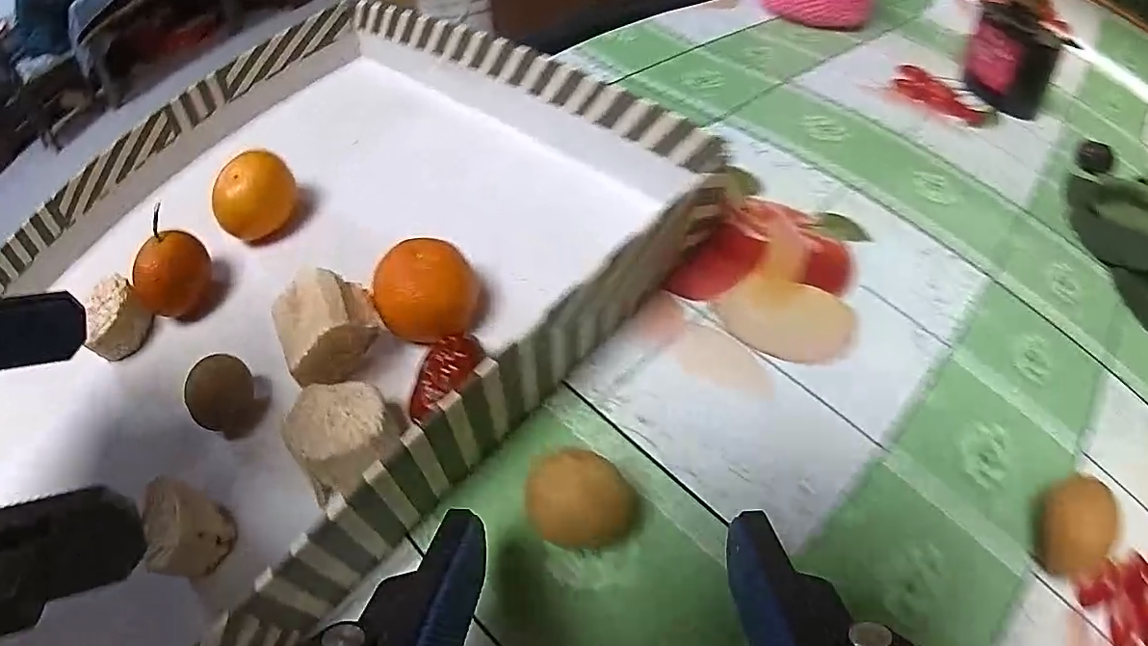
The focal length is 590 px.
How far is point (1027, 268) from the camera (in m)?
0.189
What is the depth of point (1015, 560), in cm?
12.8
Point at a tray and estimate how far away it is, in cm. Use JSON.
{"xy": [409, 122], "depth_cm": 23.2}
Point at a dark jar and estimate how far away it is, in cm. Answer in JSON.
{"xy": [1014, 52], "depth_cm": 23.5}
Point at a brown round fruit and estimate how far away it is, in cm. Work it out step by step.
Position in the image: (581, 500)
Opposite edges: (525, 498), (636, 498)
Apparent span = 636 − 525 = 111 px
Physical span ≈ 2.5 cm
Depth = focal length × physical span ÷ apparent span = 590 × 2.5 ÷ 111 = 13.3 cm
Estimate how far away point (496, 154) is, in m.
0.217
